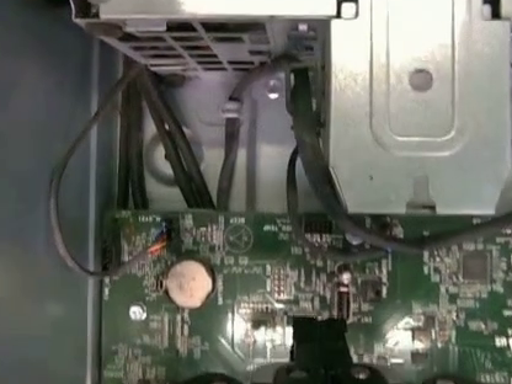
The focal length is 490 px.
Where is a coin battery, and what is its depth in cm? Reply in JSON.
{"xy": [188, 280], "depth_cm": 20.7}
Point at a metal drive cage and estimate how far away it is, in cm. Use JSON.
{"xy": [420, 28], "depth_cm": 13.0}
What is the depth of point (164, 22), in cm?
14.0
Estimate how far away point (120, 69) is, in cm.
22.1
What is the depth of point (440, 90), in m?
0.13
